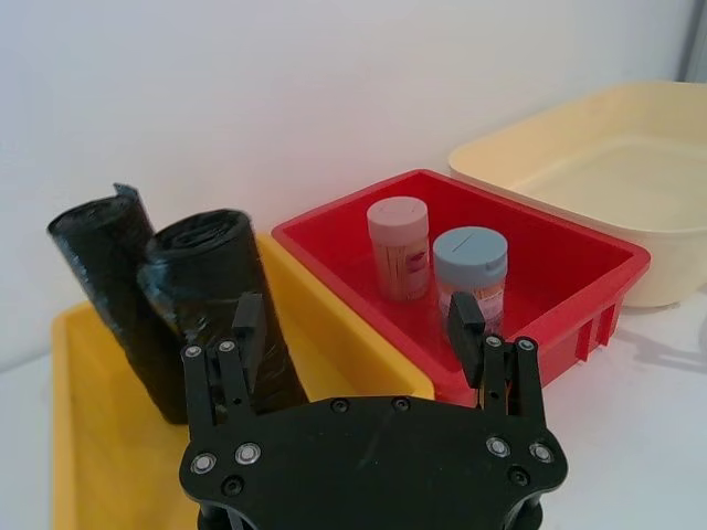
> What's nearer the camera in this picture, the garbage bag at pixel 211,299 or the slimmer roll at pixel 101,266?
garbage bag
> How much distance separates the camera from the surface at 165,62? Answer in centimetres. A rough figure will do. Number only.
38
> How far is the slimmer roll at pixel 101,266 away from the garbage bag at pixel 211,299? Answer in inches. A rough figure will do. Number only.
3
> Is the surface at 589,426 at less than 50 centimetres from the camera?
yes
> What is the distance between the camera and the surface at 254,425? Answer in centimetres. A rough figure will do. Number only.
11
